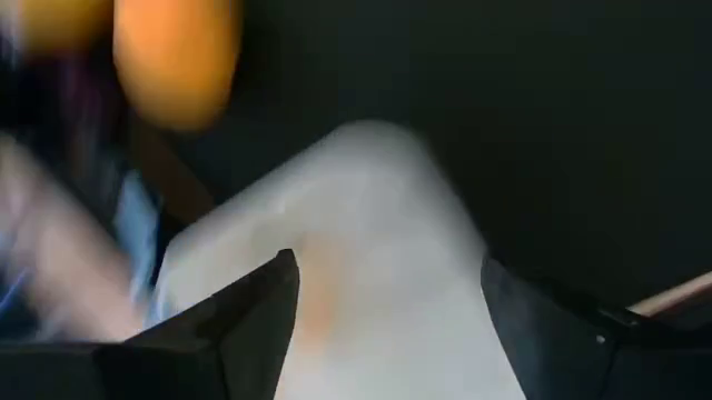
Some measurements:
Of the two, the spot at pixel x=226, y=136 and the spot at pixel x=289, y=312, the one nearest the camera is the spot at pixel x=289, y=312.
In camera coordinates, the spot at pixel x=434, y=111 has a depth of 21.1 centimeters.
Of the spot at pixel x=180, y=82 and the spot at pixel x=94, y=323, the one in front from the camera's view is the spot at pixel x=180, y=82.
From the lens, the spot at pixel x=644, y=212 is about 20.3 centimeters away.
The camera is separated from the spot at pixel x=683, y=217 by 19.9 centimeters.
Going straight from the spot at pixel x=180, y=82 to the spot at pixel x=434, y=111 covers 14.2 centimeters.
